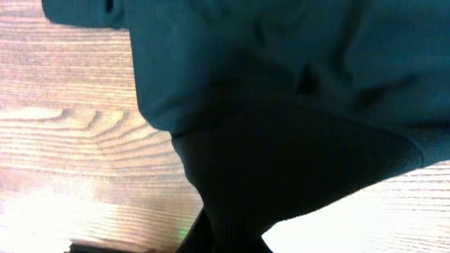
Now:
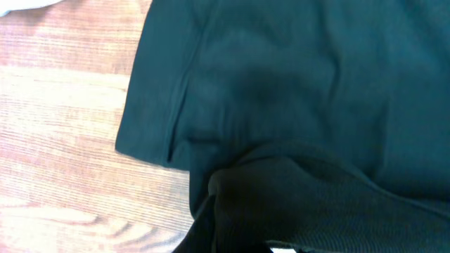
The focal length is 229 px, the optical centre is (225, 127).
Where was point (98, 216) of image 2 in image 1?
[63, 109]
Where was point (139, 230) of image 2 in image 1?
[111, 116]
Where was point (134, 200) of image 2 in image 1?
[96, 85]
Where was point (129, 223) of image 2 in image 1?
[97, 111]
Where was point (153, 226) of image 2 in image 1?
[124, 110]
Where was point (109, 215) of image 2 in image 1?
[74, 106]
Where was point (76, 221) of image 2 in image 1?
[45, 119]
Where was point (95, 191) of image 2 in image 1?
[51, 81]
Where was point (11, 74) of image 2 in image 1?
out of view
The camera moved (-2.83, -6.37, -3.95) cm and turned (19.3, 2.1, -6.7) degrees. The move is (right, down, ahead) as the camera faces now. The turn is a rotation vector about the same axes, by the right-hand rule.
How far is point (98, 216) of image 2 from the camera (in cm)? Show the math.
Same point in image 1: (63, 109)
Lens distortion: small
Without the rotation = (63, 109) rotated by (-19.3, -2.1, 6.7) degrees = (46, 167)
Parallax in x = 46 - 98 = -52 px
Pixels from centre = 46 - 225 = -179 px
Depth = (focal length * move right - pixels from centre * move ahead) / parallax = (229 * (-2.83) - (-179) * (-3.95)) / (-52) = (-648.07 - 707.05) / (-52) = -1355.12 / (-52) = 26.1 cm
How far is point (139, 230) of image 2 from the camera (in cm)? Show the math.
Same point in image 1: (111, 116)
Lens distortion: small
Without the rotation = (111, 116) rotated by (-19.3, -2.1, 6.7) degrees = (94, 181)
Parallax in y = 181 - 230 = -49 px
Pixels from centre = 181 - 127 = 54 px
Depth = (focal length * move down - pixels from centre * move ahead) / parallax = (229 * (-6.37) - 54 * (-3.95)) / (-49) = (-1458.73 - (-213.3)) / (-49) = -1245.43 / (-49) = 25.4 cm
